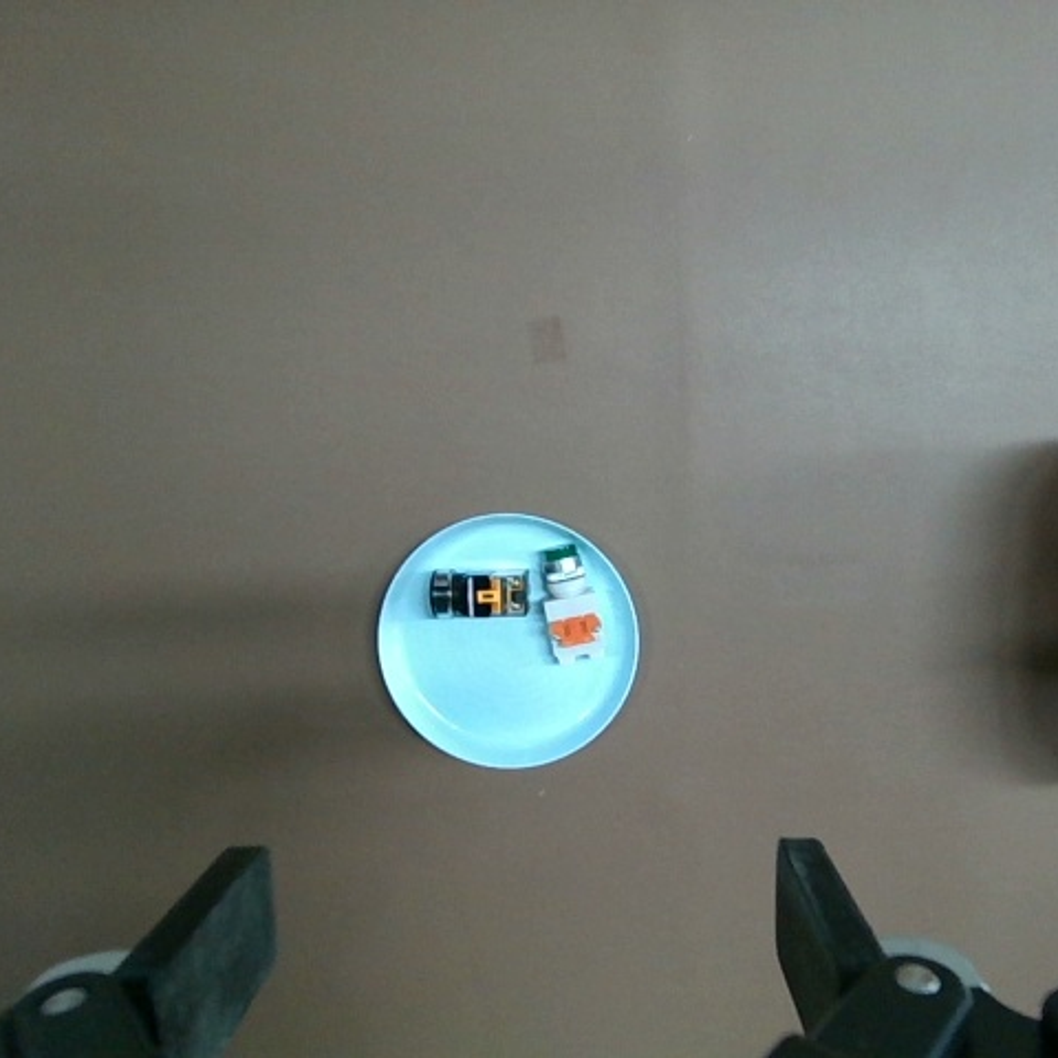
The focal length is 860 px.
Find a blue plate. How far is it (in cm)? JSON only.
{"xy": [477, 684], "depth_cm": 62.1}
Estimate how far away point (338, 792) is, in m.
0.633
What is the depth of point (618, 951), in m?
0.648
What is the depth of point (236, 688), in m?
0.624
